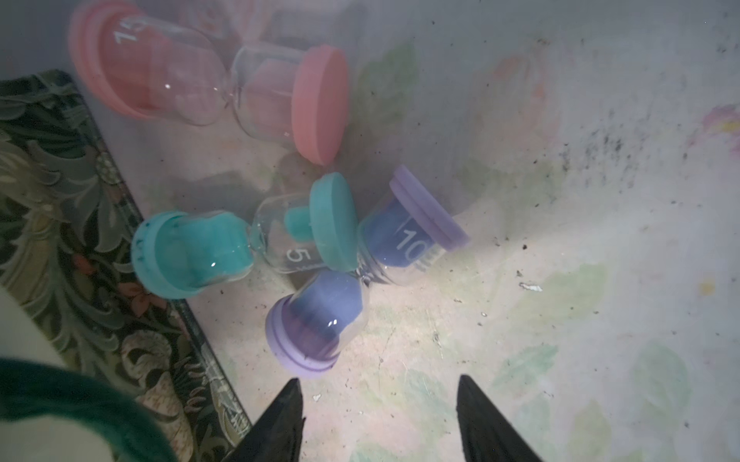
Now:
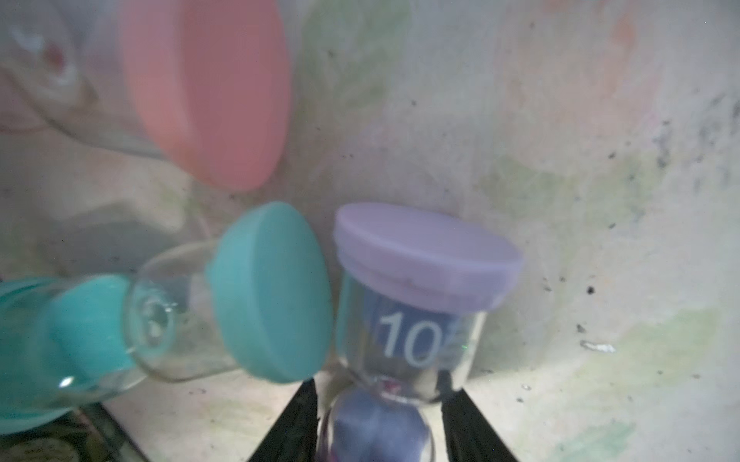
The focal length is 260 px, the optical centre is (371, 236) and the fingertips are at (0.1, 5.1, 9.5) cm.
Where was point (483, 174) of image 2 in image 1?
[458, 169]
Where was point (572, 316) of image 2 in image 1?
[513, 264]
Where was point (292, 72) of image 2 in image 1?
[348, 102]
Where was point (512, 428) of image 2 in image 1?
[474, 345]
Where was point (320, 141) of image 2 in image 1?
[361, 143]
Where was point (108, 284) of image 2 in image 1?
[228, 217]
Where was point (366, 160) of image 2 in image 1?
[388, 156]
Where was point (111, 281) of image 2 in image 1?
[229, 216]
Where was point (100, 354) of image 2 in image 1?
[230, 253]
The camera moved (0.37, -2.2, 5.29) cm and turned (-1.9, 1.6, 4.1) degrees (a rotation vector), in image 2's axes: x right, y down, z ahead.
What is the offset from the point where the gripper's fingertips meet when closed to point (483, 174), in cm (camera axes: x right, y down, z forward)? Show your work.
Match in image 1: (458, 169)
Lens distortion: small
Corrected for the turn = (458, 169) rotated by (1.9, -1.6, -4.1) degrees = (445, 155)
Parallax in x = 445 - 483 = -38 px
Pixels from centre = 445 - 371 = 74 px
Depth = (focal length * move right - pixels from centre * move ahead) / parallax = (260 * 0.37 - 74 * 5.29) / (-38) = (96.2 - 391.46) / (-38) = -295.26 / (-38) = 7.8 cm
Right of the camera ≈ 3.4 cm
Down from the camera ≈ -1.7 cm
From the fingertips = (right, down, depth) - fingertips = (3.4, -1.7, 7.8) - (0.1, 5.1, 9.5) = (3.3, -6.8, -1.7) cm
If I closed now, would that point be between the fingertips? no
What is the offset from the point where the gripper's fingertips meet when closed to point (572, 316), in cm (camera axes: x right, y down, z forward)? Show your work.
Match in image 1: (513, 264)
Lens distortion: small
Corrected for the turn = (513, 264) rotated by (1.9, -1.6, -4.1) degrees = (505, 245)
Parallax in y = 245 - 316 = -71 px
Pixels from centre = 245 - 236 = 9 px
Depth = (focal length * move down - pixels from centre * move ahead) / parallax = (260 * (-2.2) - 9 * 5.29) / (-71) = (-572 - 47.61) / (-71) = -619.61 / (-71) = 8.7 cm
Right of the camera ≈ 6.8 cm
Down from the camera ≈ 2.5 cm
From the fingertips = (right, down, depth) - fingertips = (6.8, 2.5, 8.7) - (0.1, 5.1, 9.5) = (6.7, -2.6, -0.8) cm
If I closed now, would that point be between the fingertips? no
